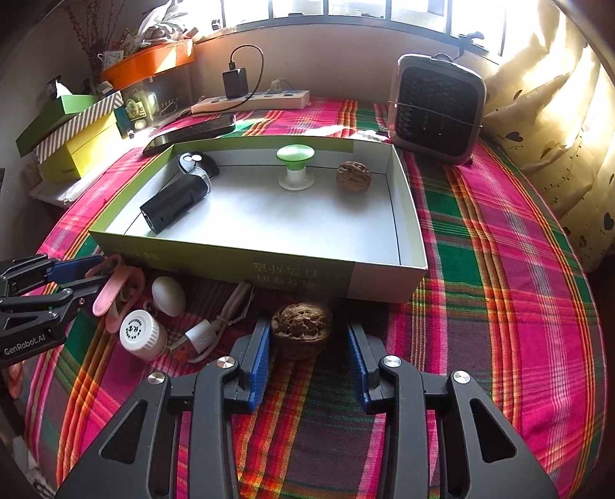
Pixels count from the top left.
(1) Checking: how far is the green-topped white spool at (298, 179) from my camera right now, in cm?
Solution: 20.2 centimetres
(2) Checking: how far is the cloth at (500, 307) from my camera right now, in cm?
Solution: 12.6 centimetres
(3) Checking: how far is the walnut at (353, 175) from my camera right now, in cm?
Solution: 18.4 centimetres
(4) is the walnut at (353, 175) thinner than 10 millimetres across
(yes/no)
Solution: No
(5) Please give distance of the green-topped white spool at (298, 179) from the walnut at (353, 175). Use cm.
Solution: 4.9 centimetres
